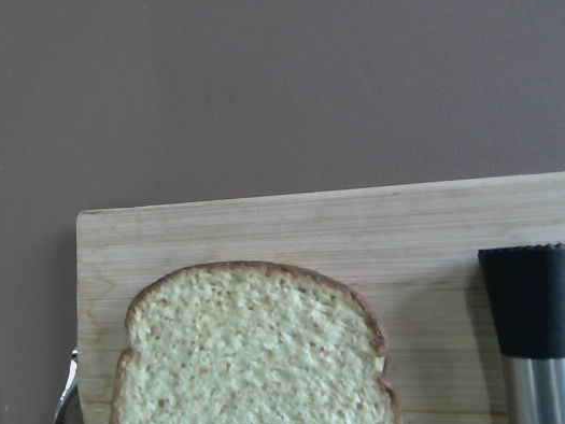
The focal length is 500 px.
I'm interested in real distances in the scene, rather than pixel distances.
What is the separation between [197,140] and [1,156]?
111mm

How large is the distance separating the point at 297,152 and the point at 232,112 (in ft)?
0.122

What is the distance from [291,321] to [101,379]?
9.5 cm

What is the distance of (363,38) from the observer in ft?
0.740

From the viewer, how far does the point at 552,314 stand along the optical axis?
0.511 ft

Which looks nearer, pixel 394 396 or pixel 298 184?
pixel 394 396

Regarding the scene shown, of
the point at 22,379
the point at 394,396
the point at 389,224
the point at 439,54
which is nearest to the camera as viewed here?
the point at 394,396

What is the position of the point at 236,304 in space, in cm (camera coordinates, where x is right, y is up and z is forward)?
(-1.7, -3.5, 18.6)

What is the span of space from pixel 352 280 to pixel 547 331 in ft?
0.225

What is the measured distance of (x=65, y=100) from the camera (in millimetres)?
255

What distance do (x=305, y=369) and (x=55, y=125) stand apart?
179 mm

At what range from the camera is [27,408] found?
241 millimetres

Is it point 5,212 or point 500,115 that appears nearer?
point 500,115

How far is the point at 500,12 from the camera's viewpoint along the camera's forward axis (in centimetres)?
21.4

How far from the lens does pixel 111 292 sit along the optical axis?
21.8 cm

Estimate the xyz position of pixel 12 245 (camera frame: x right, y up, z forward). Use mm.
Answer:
(-140, -18, 253)

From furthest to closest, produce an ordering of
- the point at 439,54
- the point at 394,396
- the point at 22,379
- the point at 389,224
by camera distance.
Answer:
the point at 22,379 → the point at 439,54 → the point at 389,224 → the point at 394,396

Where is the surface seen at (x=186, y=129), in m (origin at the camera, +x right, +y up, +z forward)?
(-0.046, 0.040, 0.239)

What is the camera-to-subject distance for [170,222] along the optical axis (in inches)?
8.51

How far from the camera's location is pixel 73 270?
0.799 feet

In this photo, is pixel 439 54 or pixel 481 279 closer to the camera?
pixel 481 279

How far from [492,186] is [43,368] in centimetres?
22.2

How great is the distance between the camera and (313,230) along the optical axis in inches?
7.97
